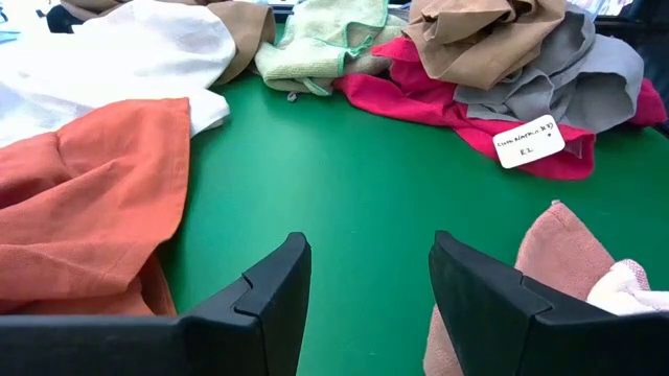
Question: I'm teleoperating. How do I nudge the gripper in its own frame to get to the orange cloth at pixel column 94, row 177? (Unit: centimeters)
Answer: left: 19.8 cm, then down: 2.2 cm, then forward: 15.0 cm

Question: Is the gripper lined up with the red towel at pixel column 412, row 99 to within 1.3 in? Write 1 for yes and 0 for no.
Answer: 0

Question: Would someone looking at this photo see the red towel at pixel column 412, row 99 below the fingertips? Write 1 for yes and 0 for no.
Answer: 0

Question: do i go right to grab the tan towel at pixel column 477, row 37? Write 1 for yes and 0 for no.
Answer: 1

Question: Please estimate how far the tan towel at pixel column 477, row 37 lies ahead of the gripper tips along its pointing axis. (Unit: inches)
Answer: about 10.5 in

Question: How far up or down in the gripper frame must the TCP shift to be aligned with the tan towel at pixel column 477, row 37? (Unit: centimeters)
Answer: up: 8.6 cm

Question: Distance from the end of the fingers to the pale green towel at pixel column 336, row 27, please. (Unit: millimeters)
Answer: about 435 mm

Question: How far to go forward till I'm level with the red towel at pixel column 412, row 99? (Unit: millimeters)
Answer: about 302 mm

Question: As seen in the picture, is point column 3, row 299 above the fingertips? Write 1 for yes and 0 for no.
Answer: 0

